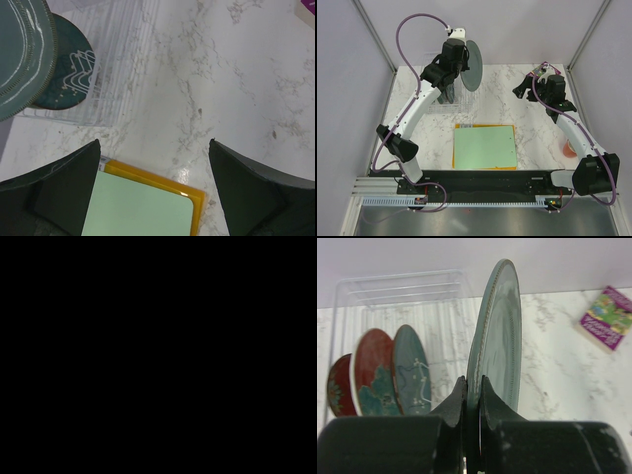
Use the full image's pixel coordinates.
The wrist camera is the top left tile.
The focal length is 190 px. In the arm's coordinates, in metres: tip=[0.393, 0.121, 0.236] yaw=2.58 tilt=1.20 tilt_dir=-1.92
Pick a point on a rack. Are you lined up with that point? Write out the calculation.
Rack: pixel (123, 59)
Going straight down, the gripper lands at: (215, 161)
Error right in the picture ≈ -0.208 m
Error up in the picture ≈ 0.267 m
Picture right, in the arm's axes = (cos(yaw), sin(yaw)) = (cos(2.58), sin(2.58)) = (-0.846, 0.533)
Picture up, in the arm's axes = (-sin(yaw), cos(yaw)) = (-0.533, -0.846)
Move = error right · picture right + error up · picture up = -0.208 · (-0.846, 0.533) + 0.267 · (-0.533, -0.846) = (0.034, -0.337) m
Target = tip + move = (0.393, 0.121) + (0.034, -0.337) = (0.427, -0.216) m
Length of the move = √(0.034² + (-0.337)²) = 0.339 m
Lined up (within 0.02 m)? 0.339 ≥ 0.02, so no
